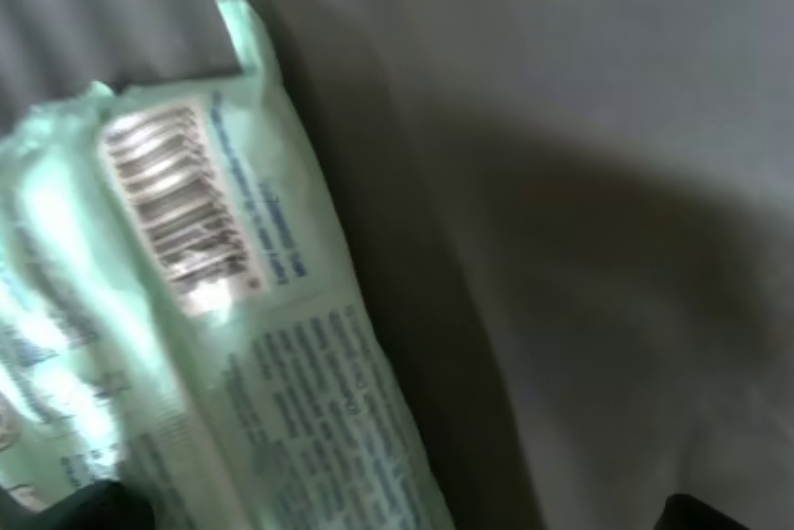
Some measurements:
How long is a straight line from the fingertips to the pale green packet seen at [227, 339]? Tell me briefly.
About 1.5 inches straight-line.

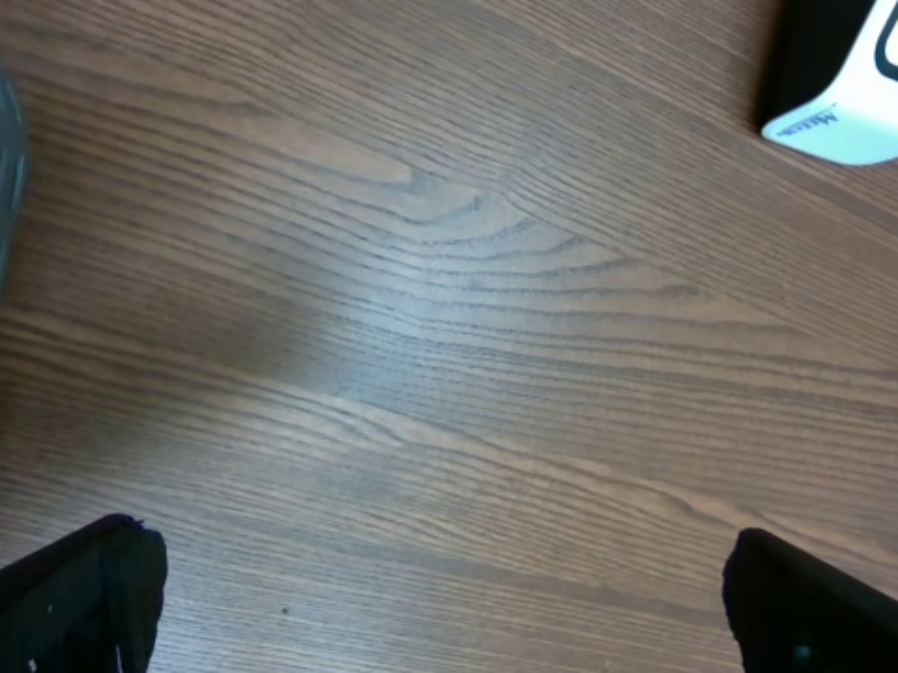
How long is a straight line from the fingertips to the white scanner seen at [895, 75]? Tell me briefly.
About 13.8 inches straight-line.

